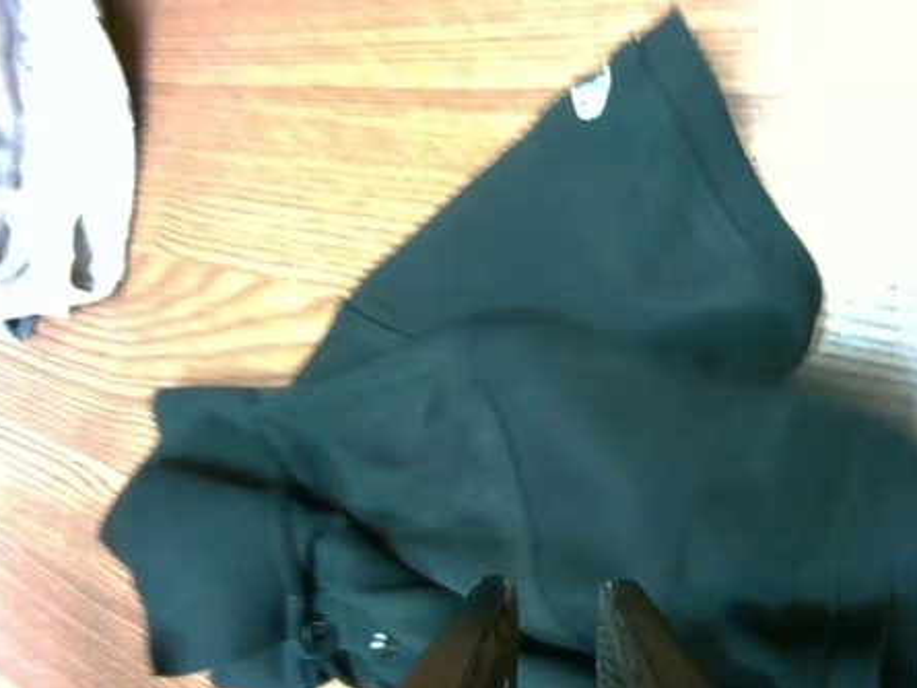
Q: how far ahead along the gripper direction is the black fabric at pixel (545, 425)
[cm]
A: 13.5
